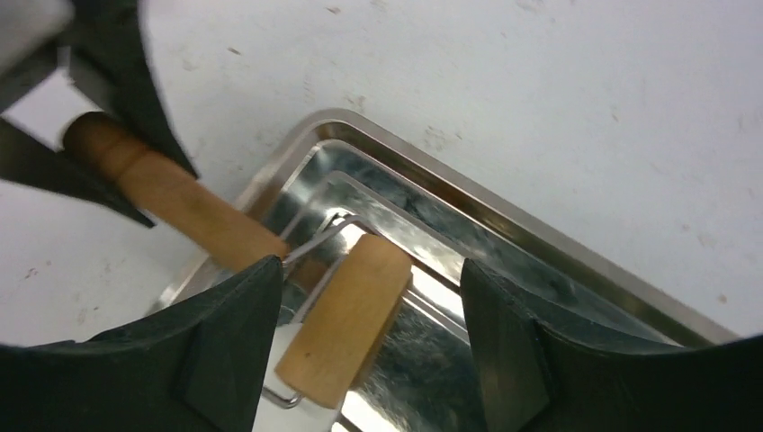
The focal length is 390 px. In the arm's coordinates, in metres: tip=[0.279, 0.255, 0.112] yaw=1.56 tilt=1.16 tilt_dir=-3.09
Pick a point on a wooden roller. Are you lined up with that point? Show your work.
Wooden roller: pixel (332, 350)
Spot straight below the gripper: (391, 283)
Error right in the picture ~ -0.031 m
Error up in the picture ~ -0.035 m
Picture right, in the arm's axes = (cos(yaw), sin(yaw)) = (cos(1.56), sin(1.56)) = (0.011, 1.000)
Picture up, in the arm's axes = (-sin(yaw), cos(yaw)) = (-1.000, 0.011)
Move = error right * picture right + error up * picture up = -0.031 * (0.011, 1.000) + (-0.035) * (-1.000, 0.011) = (0.035, -0.031) m
Target = tip + move = (0.279, 0.255) + (0.035, -0.031) = (0.314, 0.224) m
Length of the move = sqrt(0.035**2 + (-0.031)**2) = 0.047 m
Lined up (within 0.02 m)? 0.047 >= 0.02, so no
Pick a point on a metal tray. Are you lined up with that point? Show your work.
Metal tray: pixel (345, 171)
Spot straight below the gripper: (391, 283)
Error right in the picture ~ -0.038 m
Error up in the picture ~ 0.087 m
Picture right, in the arm's axes = (cos(yaw), sin(yaw)) = (cos(1.56), sin(1.56)) = (0.011, 1.000)
Picture up, in the arm's axes = (-sin(yaw), cos(yaw)) = (-1.000, 0.011)
Move = error right * picture right + error up * picture up = -0.038 * (0.011, 1.000) + 0.087 * (-1.000, 0.011) = (-0.087, -0.037) m
Target = tip + move = (0.279, 0.255) + (-0.087, -0.037) = (0.192, 0.218) m
Length of the move = sqrt((-0.087)**2 + (-0.037)**2) = 0.095 m
Lined up (within 0.02 m)? 0.095 >= 0.02, so no
